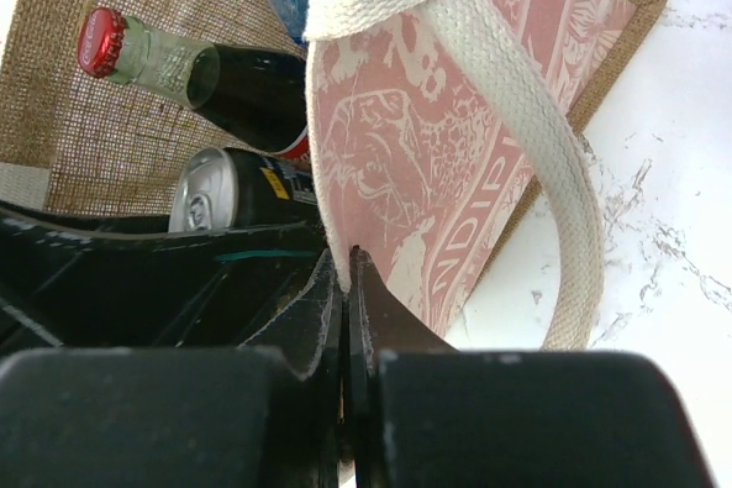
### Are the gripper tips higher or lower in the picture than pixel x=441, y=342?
In the picture, the gripper tips appear higher than pixel x=441, y=342.

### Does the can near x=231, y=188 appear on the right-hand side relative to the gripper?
no

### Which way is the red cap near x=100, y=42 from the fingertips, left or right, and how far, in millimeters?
94 mm to the left.

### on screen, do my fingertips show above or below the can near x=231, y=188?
The fingertips appear below the can near x=231, y=188 in the photo.

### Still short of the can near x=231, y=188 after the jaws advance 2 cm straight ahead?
yes

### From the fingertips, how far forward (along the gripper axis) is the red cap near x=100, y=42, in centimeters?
8.1 cm or so.

